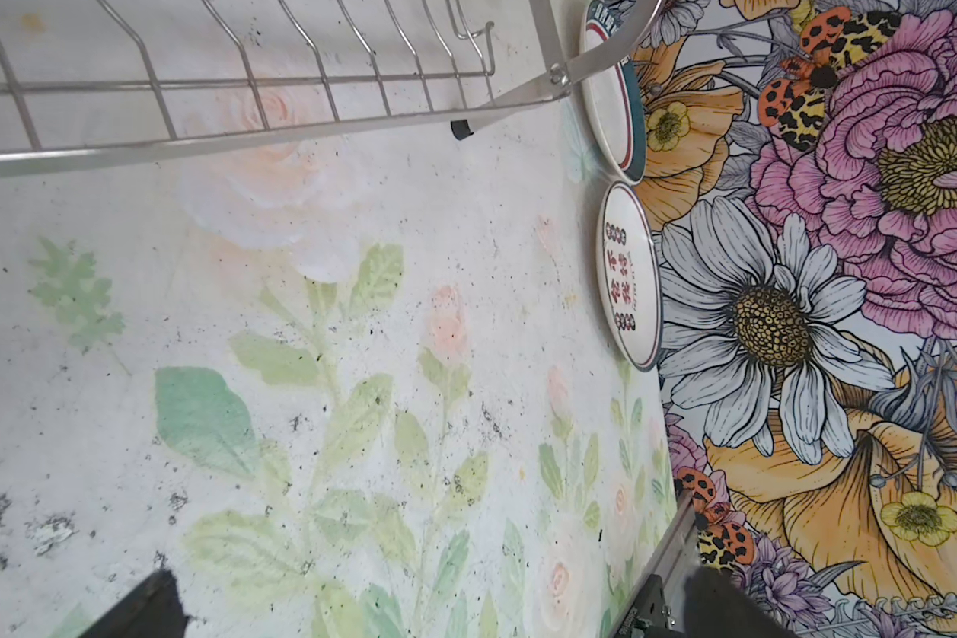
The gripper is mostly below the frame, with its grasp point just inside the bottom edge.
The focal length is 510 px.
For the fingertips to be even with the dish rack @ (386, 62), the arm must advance 27 centimetres.
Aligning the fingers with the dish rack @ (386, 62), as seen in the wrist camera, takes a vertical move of 7 centimetres up.
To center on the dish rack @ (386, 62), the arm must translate left.
